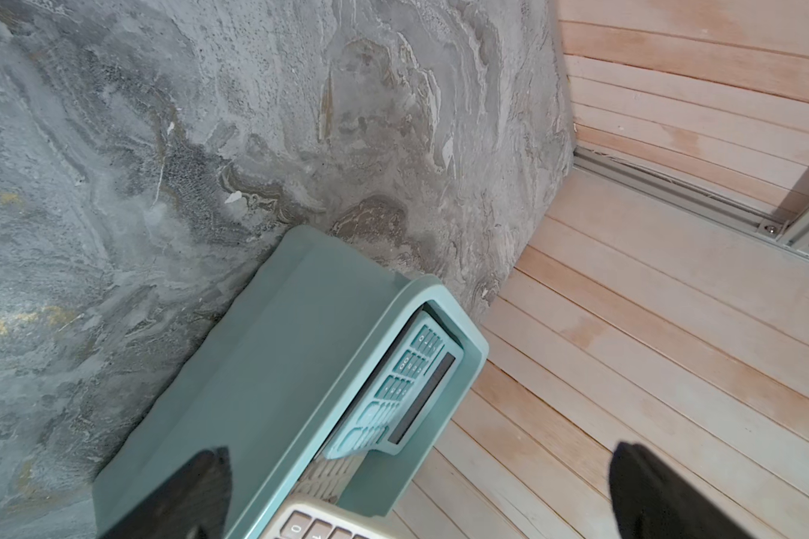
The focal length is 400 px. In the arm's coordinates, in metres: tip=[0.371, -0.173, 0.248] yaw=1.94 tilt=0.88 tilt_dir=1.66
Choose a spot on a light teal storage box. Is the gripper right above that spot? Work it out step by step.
Light teal storage box: at (290, 357)
Where the gripper would land: (89, 146)
Error right in the picture ~ 0.032 m
Error up in the picture ~ -0.126 m
Picture right, in the arm's axes = (cos(yaw), sin(yaw)) = (cos(1.94), sin(1.94)) = (-0.361, 0.933)
Picture up, in the arm's axes = (-sin(yaw), cos(yaw)) = (-0.933, -0.361)
Move = error right * picture right + error up * picture up = 0.032 * (-0.361, 0.933) + (-0.126) * (-0.933, -0.361) = (0.106, 0.075) m
New position = tip + move = (0.371, -0.173) + (0.106, 0.075) = (0.477, -0.098) m
Length of the move = sqrt(0.106**2 + 0.075**2) = 0.130 m
Lined up (within 0.02 m)? 0.130 >= 0.02, so no
